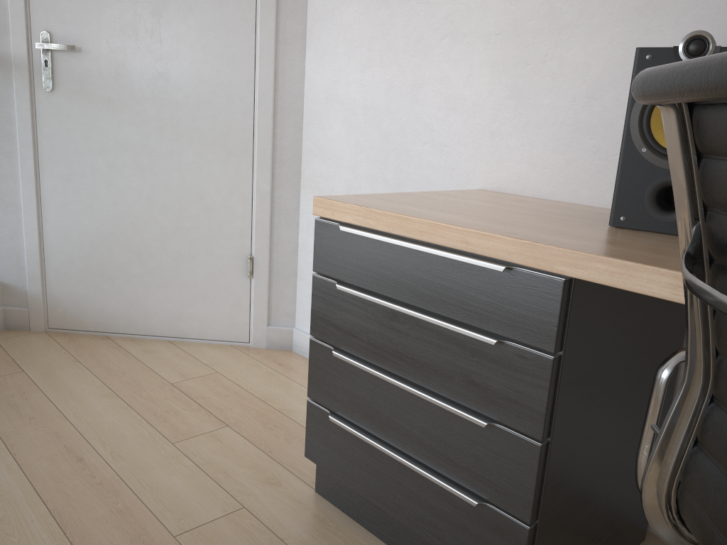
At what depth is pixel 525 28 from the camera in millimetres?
1621

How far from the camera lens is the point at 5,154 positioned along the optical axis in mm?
2412

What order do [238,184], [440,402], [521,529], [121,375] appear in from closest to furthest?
[521,529] → [440,402] → [121,375] → [238,184]

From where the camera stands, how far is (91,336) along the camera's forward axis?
2547mm

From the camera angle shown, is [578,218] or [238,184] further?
[238,184]

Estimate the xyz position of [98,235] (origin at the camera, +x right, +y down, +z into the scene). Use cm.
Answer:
(-104, -14, 247)

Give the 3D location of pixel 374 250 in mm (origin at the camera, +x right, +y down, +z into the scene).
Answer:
(22, -44, 1265)

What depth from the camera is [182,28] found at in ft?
7.47

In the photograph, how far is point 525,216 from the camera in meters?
1.28

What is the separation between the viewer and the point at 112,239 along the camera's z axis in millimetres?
2472

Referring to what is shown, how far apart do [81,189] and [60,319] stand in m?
0.55

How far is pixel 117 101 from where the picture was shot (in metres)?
2.35

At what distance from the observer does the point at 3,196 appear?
2.45 m

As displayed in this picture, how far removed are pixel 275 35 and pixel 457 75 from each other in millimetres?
807

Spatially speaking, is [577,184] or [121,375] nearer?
[577,184]

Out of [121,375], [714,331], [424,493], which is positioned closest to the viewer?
[714,331]

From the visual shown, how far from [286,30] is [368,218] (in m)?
1.29

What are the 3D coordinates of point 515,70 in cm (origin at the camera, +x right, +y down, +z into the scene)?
(40, -53, 166)

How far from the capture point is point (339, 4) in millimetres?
2123

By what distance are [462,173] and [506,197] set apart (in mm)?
247

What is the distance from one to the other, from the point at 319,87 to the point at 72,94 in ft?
3.06

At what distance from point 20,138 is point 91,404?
111cm

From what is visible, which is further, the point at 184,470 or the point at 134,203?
the point at 134,203
